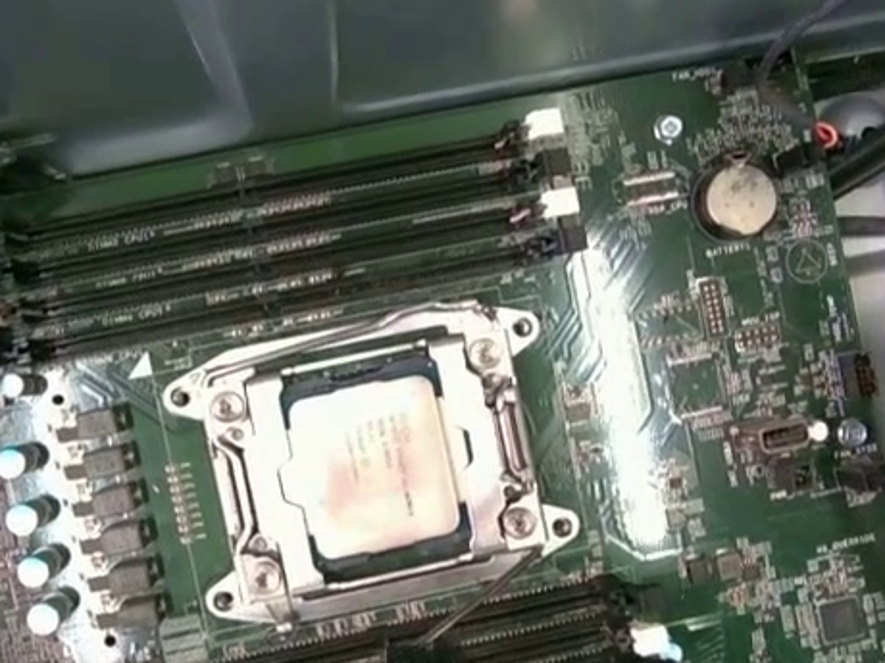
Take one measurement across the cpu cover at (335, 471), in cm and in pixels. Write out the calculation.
True size: about 8.3 cm
Opposite edges: (220, 496), (526, 430)
Size in pixels = sqrt((526 - 220)^2 + (496 - 430)^2) = 313 px
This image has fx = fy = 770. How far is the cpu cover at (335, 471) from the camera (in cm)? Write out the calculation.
Depth = focal length * true size / size in pixels = 770 * 8.3 / 313 = 20.4 cm
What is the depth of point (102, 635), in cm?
20.3
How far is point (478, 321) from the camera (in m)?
0.21
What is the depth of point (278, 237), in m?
0.20
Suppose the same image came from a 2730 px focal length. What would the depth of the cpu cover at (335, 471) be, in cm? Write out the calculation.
Depth = focal length * true size / size in pixels = 2730 * 8.3 / 313 = 72.4 cm
